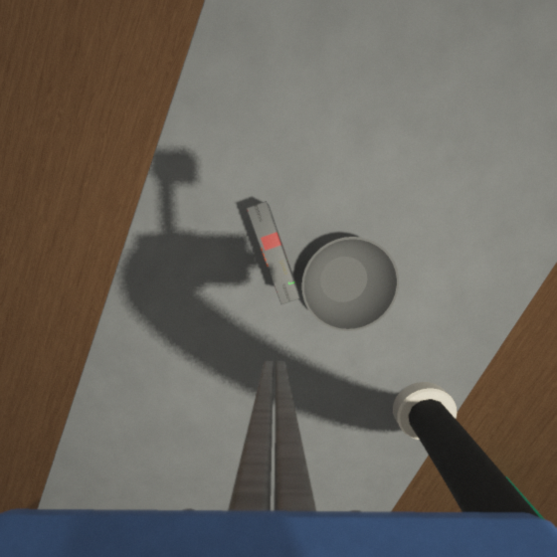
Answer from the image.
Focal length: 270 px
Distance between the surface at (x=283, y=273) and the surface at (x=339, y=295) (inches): 4.9 inches
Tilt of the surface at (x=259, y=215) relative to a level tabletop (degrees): 0°
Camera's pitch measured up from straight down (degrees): 12°
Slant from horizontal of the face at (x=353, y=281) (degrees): 0°
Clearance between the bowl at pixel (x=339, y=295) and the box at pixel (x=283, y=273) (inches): 0.2 inches
